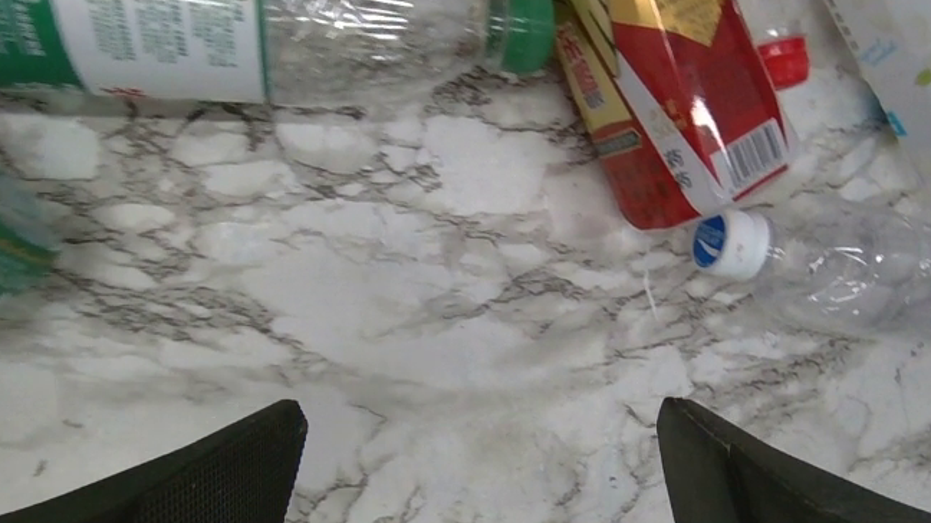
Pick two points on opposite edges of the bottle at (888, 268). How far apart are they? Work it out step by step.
True size ≈ 6.9 cm
Edges: (874, 334), (900, 214)
Size in the image = √((900 - 874)² + (334 - 214)²) = 123 px
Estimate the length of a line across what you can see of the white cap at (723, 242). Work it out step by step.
True size ≈ 3.2 cm
Edges: (694, 237), (768, 251)
Size in the image = √((768 - 694)² + (251 - 237)²) = 75 px
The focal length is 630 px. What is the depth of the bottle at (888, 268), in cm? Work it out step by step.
Depth = focal length · true size / size in the image = 630 · 6.9 / 123 = 35.3 cm
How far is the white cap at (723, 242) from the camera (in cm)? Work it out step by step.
Depth = focal length · true size / size in the image = 630 · 3.2 / 75 = 26.9 cm
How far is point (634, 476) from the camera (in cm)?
31.6
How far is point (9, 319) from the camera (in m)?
0.221
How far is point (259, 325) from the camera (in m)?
0.249
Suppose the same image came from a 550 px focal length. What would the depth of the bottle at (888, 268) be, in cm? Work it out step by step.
Depth = focal length · true size / size in the image = 550 · 6.9 / 123 = 30.9 cm
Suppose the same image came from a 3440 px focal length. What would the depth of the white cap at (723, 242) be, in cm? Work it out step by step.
Depth = focal length · true size / size in the image = 3440 · 3.2 / 75 = 146.8 cm
